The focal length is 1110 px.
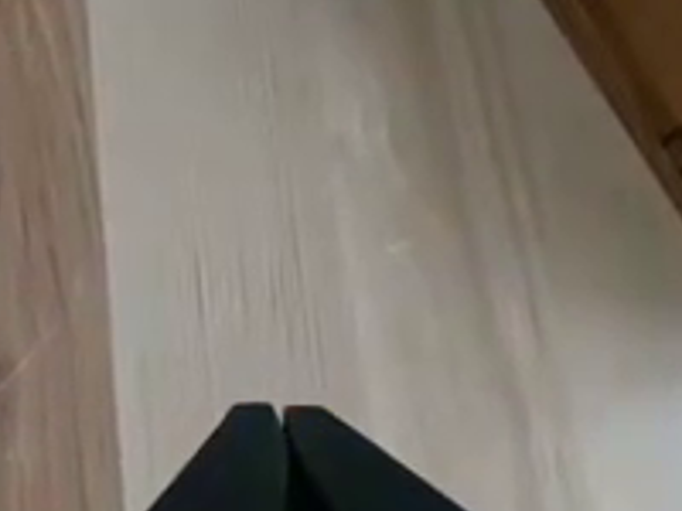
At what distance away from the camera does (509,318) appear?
0.210 m

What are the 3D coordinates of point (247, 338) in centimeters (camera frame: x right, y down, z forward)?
(-1.6, 1.4, 18.4)

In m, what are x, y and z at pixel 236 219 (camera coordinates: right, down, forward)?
(-0.019, -0.006, 0.191)

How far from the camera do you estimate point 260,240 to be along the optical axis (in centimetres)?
19.2

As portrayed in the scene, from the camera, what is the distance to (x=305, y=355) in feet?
0.617

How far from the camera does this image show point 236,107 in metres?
0.199

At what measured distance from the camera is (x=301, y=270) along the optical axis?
0.193m

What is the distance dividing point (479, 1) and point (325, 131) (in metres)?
0.051

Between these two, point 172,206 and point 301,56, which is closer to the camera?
point 172,206

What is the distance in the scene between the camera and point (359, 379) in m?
0.191

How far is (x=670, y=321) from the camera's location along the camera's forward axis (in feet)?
0.742

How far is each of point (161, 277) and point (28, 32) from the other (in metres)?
0.048

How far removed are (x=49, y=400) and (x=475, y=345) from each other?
0.258ft

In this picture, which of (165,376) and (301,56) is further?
(301,56)

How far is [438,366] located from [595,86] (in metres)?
0.076

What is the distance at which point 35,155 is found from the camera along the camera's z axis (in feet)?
0.583

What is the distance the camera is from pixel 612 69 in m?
0.235

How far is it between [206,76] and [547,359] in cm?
8.1

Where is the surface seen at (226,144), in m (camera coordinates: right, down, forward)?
(-0.021, -0.019, 0.195)
